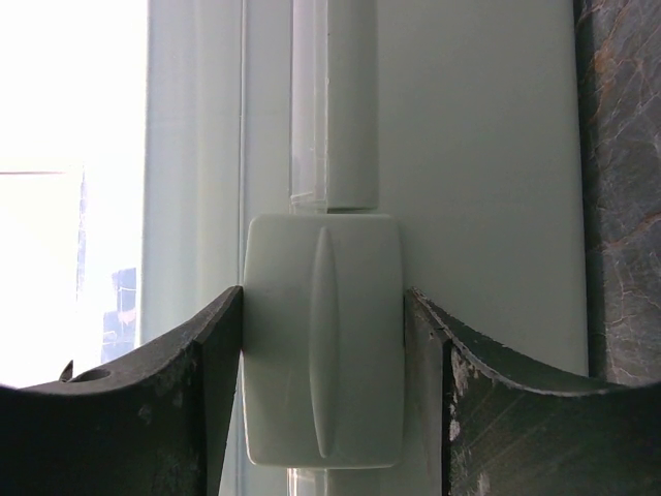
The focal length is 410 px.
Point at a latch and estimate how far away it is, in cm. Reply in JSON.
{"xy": [321, 357], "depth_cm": 13.8}
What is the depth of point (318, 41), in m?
0.16
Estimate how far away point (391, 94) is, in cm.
16.0
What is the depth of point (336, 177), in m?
0.15
